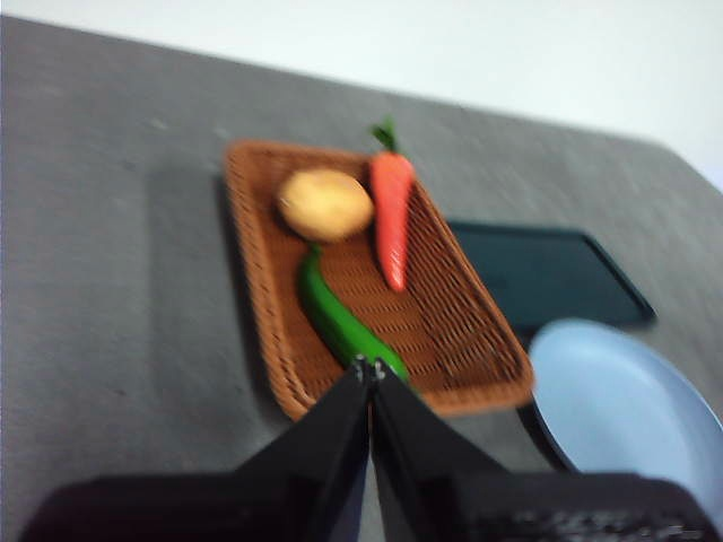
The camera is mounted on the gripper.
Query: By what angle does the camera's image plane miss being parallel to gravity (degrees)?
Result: 40°.
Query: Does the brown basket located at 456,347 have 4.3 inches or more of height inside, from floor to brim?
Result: No.
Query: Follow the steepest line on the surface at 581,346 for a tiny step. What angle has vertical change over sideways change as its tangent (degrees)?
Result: 43°.
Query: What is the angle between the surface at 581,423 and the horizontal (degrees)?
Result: 2°.
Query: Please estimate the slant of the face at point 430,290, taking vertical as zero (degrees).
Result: 30°.
